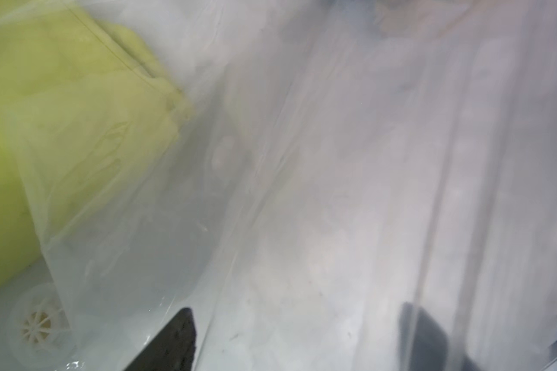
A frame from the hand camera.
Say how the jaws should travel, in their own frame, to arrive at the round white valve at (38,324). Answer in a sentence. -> The gripper should go 20.0 cm left, 11.8 cm down and 8.0 cm forward.
